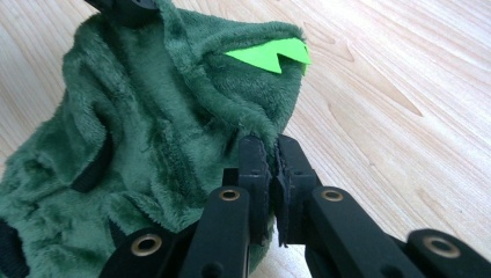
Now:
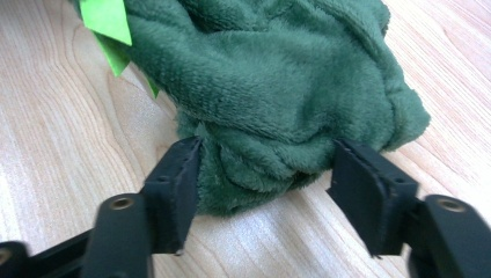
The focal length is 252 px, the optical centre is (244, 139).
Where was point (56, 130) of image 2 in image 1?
out of view
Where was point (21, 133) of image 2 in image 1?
out of view
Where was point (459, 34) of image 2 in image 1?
[343, 106]
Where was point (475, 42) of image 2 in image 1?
[358, 113]
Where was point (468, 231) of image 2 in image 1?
on the gripper
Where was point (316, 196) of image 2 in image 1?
out of view
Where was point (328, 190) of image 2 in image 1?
on the gripper
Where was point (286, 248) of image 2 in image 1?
out of view
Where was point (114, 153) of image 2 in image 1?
out of view
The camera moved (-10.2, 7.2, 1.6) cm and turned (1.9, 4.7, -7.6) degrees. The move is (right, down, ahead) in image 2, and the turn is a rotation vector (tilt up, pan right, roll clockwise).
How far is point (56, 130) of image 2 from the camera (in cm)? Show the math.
Match in image 1: out of view, so can't triangulate
Depth by eye ≈ 12.6 cm
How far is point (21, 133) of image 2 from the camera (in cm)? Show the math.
Match in image 1: out of view, so can't triangulate
Depth by eye ≈ 12.3 cm
